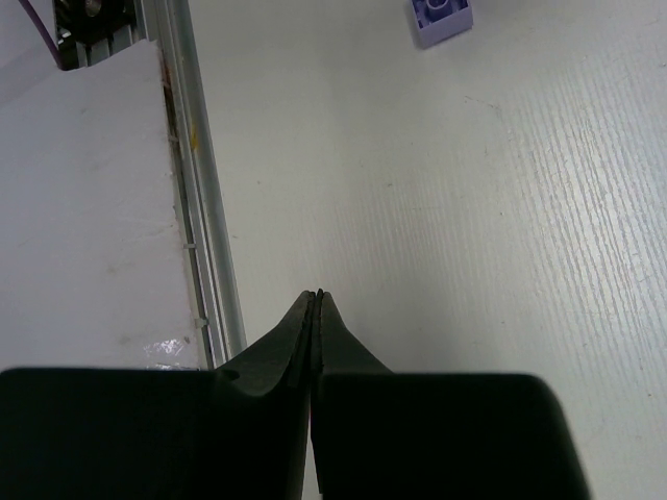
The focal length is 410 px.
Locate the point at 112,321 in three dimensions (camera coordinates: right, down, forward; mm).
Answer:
(-200, 59, 364)

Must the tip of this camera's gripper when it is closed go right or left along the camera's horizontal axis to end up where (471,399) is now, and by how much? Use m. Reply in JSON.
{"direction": "right", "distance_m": 0.017}

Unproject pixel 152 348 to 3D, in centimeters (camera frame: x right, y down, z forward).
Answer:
(-15.3, 7.8, 34.3)

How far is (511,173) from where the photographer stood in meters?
0.242

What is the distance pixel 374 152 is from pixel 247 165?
0.334ft

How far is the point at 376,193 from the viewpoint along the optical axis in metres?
0.274

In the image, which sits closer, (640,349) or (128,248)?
(640,349)

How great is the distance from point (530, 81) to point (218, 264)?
0.828 feet

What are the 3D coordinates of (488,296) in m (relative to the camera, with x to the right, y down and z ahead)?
(0.093, 0.024, 0.246)

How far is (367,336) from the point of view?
0.275 m

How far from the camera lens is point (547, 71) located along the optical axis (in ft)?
0.772

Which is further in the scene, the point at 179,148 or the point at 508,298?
the point at 179,148

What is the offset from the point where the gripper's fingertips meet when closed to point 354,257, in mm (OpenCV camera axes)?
(21, -15, 130)

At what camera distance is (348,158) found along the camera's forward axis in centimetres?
28.2

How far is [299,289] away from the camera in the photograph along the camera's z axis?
0.295m

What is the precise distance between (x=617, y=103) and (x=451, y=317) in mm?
151

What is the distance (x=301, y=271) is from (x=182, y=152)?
152mm

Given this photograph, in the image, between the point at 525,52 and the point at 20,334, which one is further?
the point at 20,334

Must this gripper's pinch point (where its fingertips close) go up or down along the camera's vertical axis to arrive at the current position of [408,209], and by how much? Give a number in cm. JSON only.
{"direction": "up", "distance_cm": 4.7}

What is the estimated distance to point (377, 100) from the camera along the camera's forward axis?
275 millimetres

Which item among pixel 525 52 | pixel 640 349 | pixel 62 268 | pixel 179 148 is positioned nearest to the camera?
pixel 640 349

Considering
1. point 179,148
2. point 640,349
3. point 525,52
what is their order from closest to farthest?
point 640,349
point 525,52
point 179,148

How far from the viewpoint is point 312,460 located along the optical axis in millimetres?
61

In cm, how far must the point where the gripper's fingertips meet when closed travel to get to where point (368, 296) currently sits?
13.0

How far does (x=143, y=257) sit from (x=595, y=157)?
1.113ft

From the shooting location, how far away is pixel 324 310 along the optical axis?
0.404 ft

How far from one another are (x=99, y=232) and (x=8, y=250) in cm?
14.1
